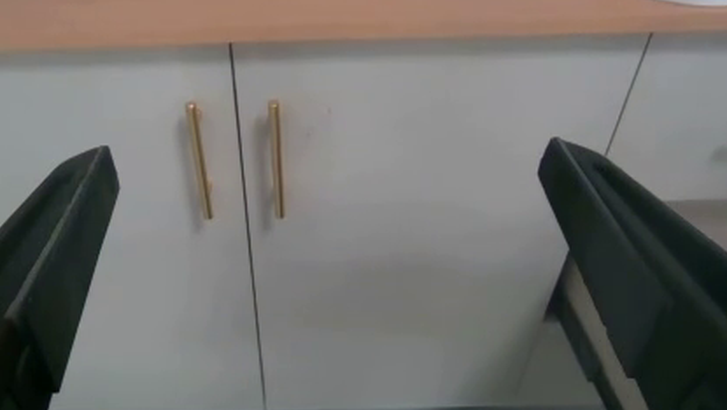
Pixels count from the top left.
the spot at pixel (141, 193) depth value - 25 in
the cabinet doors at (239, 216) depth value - 26 in
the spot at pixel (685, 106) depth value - 25 in
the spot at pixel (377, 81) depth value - 23 in
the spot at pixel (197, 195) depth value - 25 in
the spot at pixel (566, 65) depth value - 23 in
